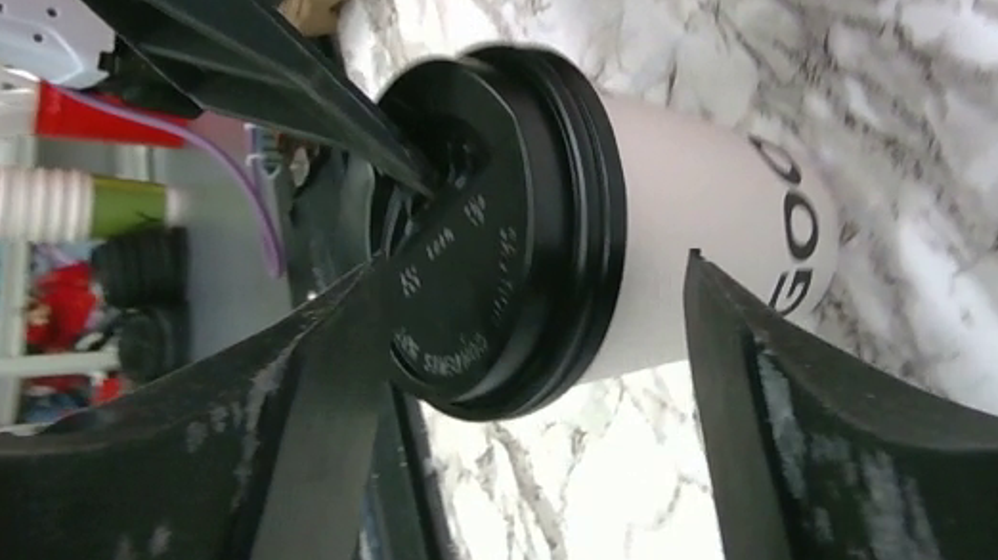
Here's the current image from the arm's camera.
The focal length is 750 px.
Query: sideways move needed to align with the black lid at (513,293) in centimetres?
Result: 0.4 to the left
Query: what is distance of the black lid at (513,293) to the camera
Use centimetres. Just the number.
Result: 14.6
